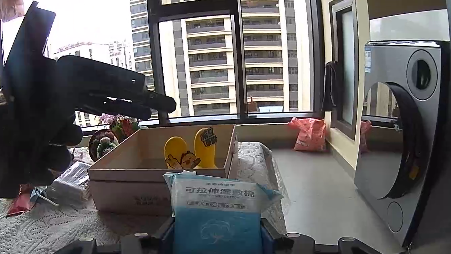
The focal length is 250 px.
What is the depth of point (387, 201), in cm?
92.3
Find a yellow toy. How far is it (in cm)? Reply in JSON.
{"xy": [207, 154], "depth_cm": 35.6}
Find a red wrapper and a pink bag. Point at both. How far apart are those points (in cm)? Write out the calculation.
Red wrapper: pixel (21, 202), depth ≈ 35.6 cm
Pink bag: pixel (309, 135), depth ≈ 184.2 cm
Gap across the image ≈ 111.3 cm
Depth gap = 184.2 - 35.6 = 148.6 cm
Straight-line distance = √(gap across the image² + depth gap²) = √(111.3² + 148.6²) = 185.7 cm
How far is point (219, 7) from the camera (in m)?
1.70
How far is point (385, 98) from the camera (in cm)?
82.3
